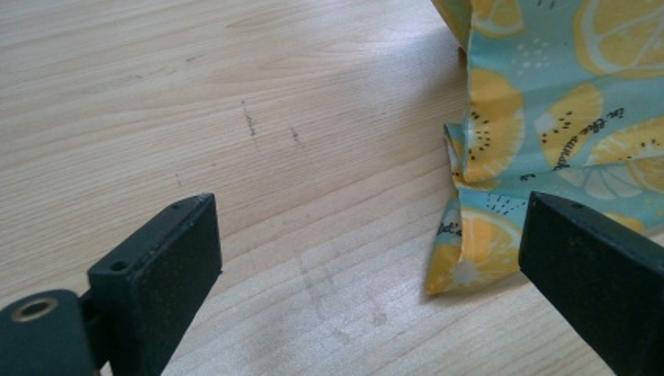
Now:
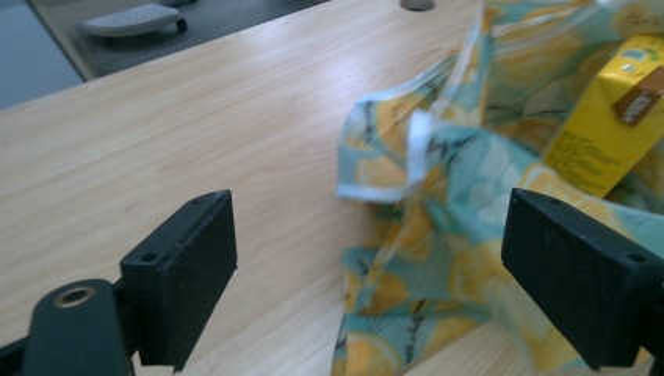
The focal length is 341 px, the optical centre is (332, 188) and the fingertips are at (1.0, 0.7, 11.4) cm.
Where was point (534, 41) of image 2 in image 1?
out of view
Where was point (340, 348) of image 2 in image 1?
[446, 232]
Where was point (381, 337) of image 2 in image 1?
[509, 221]
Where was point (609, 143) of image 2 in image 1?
out of view
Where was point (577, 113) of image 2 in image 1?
out of view
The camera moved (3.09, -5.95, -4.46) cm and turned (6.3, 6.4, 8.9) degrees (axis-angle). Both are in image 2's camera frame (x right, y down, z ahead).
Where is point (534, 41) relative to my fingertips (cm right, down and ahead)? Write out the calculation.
Match in image 1: out of view, so can't triangulate
Depth by eye ≈ 20.3 cm
Right of the camera ≈ 12.2 cm
Down from the camera ≈ -8.8 cm
From the fingertips = (right, down, depth) − fingertips = (12.2, -8.8, 20.3) − (1.0, 0.7, 11.4) = (11.2, -9.5, 8.9) cm
Between the fingers? no
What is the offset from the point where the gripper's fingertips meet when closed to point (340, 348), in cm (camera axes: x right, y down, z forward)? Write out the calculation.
Match in image 1: (446, 232)
Lens distortion: small
Without the rotation = (446, 232) rotated by (-6.3, -6.4, -8.9) degrees = (415, 254)
Disparity in y = 254 − 348 = -94 px
Pixels from centre = 254 − 188 = 66 px
Depth = (focal length × move down − pixels from centre × move ahead) ÷ disparity = (341 × (-5.95) − 66 × (-4.46)) ÷ (-94) = (-2028.95 − (-294.36)) ÷ (-94) = -1734.59 ÷ (-94) = 18.5 cm
Right of the camera = (x − centre x) × depth ÷ focal length = (340 − 332) × 18.5 ÷ 341 = 0.4 cm
Down from the camera = (y − centre y) × depth ÷ focal length = (348 − 188) × 18.5 ÷ 341 = 8.7 cm
From the fingertips = (right, down, depth) − fingertips = (0.4, 8.7, 18.5) − (1.0, 0.7, 11.4) = (-0.6, 8.0, 7.1) cm
Between the fingers? no
